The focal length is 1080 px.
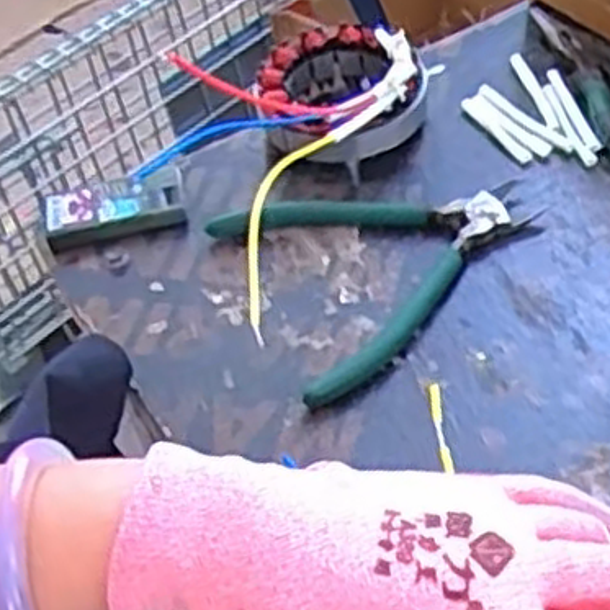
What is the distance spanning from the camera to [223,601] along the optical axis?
297mm

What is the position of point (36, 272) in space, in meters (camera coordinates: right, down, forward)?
(-0.273, -0.034, 1.125)

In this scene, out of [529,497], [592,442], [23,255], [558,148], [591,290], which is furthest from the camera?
[23,255]

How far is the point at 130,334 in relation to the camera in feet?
1.601

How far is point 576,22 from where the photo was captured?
23.32 inches

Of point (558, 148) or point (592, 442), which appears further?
point (558, 148)

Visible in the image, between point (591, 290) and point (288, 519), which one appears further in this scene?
point (591, 290)

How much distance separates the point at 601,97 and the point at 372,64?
0.121m

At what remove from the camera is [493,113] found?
551 mm

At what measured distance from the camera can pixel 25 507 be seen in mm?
321

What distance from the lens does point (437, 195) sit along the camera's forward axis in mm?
512

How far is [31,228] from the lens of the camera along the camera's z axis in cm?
108.8

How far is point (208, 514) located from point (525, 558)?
0.091 m

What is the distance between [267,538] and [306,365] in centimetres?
16.4

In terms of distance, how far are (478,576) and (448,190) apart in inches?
9.79

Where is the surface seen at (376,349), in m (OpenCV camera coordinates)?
(0.031, 0.019, 0.454)

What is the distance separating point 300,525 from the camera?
305 mm

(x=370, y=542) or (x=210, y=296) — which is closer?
(x=370, y=542)

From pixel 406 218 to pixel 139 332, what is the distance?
0.439 ft

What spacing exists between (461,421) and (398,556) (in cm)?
14.2

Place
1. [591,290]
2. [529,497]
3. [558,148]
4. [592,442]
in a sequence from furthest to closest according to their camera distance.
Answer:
[558,148]
[591,290]
[592,442]
[529,497]

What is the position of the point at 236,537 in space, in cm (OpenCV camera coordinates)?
(-1.8, 6.3, 30.0)

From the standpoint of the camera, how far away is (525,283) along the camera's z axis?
1.561ft
